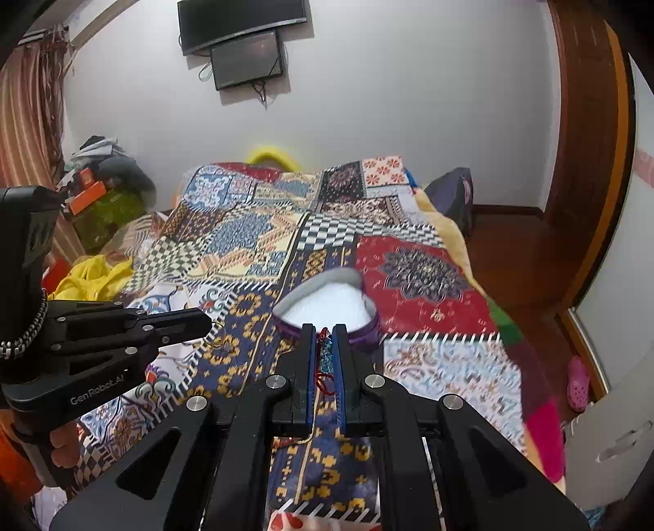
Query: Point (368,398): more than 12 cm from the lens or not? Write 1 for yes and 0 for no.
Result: 0
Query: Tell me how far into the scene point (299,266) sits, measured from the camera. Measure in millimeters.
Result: 339 mm
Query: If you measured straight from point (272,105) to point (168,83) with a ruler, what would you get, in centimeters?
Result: 73.8 cm
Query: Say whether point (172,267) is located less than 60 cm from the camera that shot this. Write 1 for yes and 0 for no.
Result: 1
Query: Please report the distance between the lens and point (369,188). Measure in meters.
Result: 0.684 m
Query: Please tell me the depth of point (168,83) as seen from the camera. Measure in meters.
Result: 1.030 m
